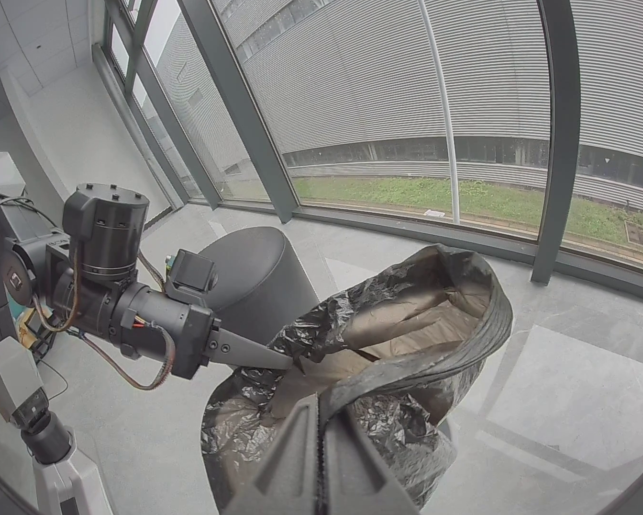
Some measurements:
Would you say the surface at (x=252, y=281) or the surface at (x=321, y=246) is farther from the camera?
The surface at (x=321, y=246)
Would you say the surface at (x=374, y=213) or the surface at (x=421, y=216) is farther from the camera?
The surface at (x=374, y=213)
Would you say the surface at (x=410, y=227) or the surface at (x=539, y=341) is farther from the camera?
The surface at (x=410, y=227)
How far from the camera would you say the surface at (x=486, y=139) is? I need it in inches. No need to be exact.
27 in
Tell me how far it is between the surface at (x=321, y=246) and the surface at (x=539, y=341). I need it in inches. No need to be exact.
41 in
Compute the norm of the vector from the surface at (x=486, y=139) to the surface at (x=410, y=227). I need it in inches. No need to be exact.
20 in
